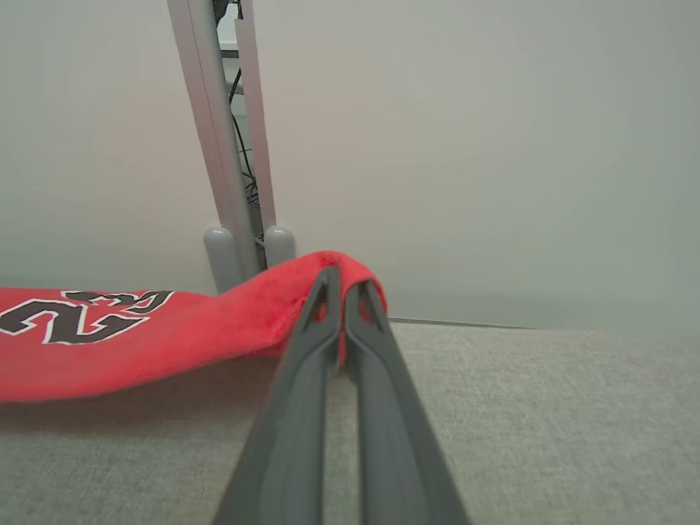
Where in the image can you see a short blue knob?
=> This image doesn't seem to have a short blue knob in it.
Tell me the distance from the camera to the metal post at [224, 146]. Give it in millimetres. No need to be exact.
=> 378 millimetres
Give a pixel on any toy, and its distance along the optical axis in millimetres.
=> The camera can't see the toy from here.
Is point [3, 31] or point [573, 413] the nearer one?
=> point [573, 413]
